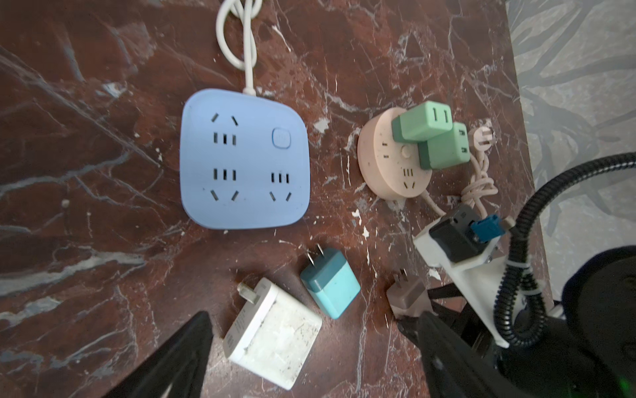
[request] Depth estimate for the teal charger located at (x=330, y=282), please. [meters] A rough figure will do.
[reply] 0.20 m
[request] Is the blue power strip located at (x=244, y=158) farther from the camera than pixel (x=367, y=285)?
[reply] no
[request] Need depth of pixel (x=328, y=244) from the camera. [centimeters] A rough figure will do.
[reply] 23 cm
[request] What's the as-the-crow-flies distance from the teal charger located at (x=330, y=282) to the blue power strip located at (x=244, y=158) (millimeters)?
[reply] 123 mm
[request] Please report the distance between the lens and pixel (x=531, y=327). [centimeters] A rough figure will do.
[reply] 16 cm
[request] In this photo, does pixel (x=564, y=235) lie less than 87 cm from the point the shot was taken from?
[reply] yes
